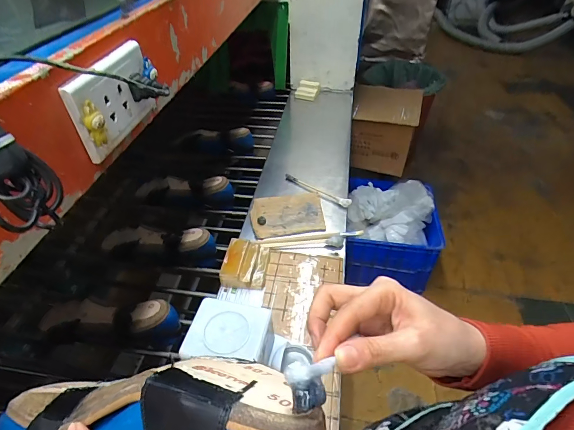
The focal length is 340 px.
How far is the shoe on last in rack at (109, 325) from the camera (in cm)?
63.0
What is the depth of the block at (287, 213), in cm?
81.1
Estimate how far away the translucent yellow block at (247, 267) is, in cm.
67.6
